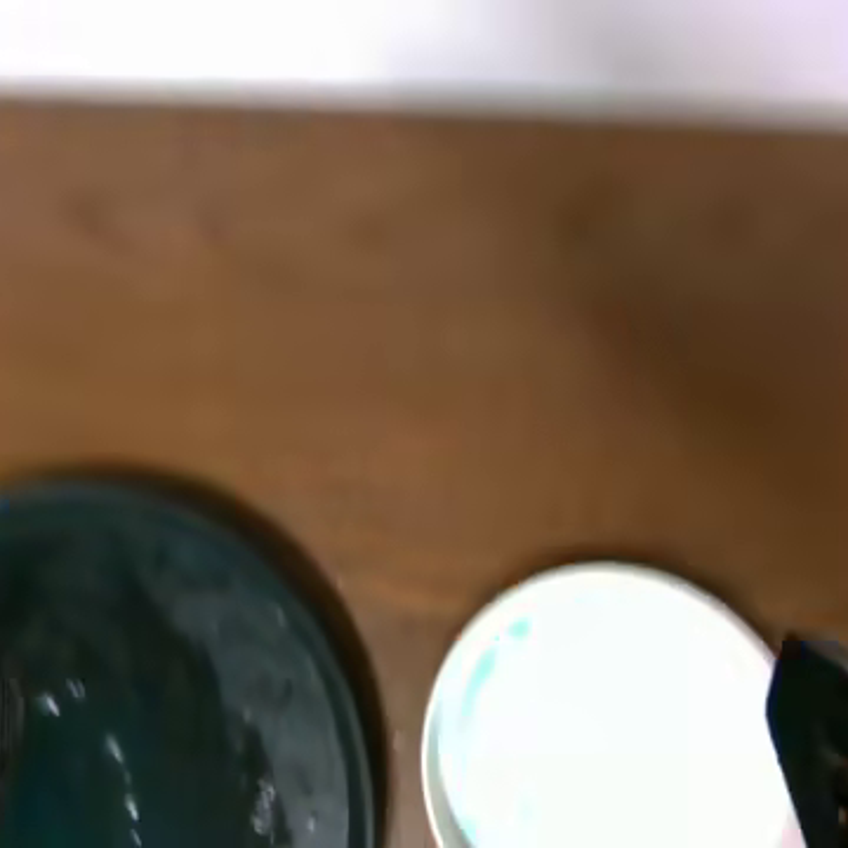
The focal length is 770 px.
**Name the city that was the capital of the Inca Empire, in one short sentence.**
Cusco was the capital of the Inca Empire.

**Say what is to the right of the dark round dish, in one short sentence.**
A white round dish is to the right of the dark one.

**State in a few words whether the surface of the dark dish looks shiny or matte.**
Shiny, with bright highlights

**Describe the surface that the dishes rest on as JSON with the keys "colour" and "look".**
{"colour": "brown", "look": "wood-like"}

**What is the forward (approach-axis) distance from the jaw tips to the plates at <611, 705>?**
229 millimeters

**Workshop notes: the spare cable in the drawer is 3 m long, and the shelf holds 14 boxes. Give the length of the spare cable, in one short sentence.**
The spare cable is 3 m long.

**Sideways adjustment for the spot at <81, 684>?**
169 millimeters to the left

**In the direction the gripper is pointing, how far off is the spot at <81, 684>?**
253 millimeters

